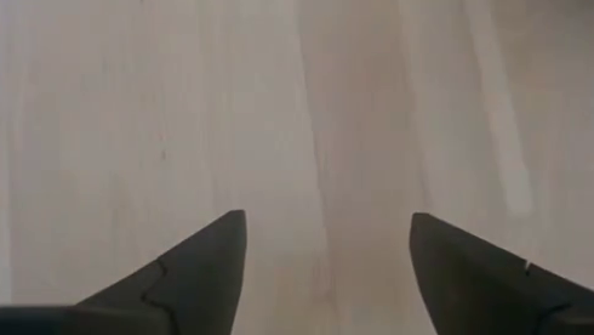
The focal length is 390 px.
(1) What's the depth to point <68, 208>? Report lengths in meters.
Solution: ~0.177 meters
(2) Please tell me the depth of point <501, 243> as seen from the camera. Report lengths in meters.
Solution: ~0.173 meters
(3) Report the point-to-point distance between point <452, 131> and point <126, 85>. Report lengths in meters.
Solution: ~0.155 meters
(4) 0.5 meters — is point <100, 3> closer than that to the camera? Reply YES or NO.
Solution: YES
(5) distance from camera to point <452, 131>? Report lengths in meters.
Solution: ~0.182 meters
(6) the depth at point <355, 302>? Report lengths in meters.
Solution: ~0.169 meters
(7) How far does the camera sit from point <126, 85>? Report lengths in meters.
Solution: ~0.187 meters
